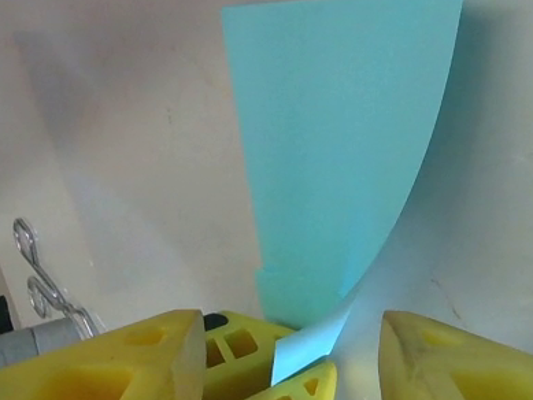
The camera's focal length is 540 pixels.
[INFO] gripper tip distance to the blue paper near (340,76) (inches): 3.5
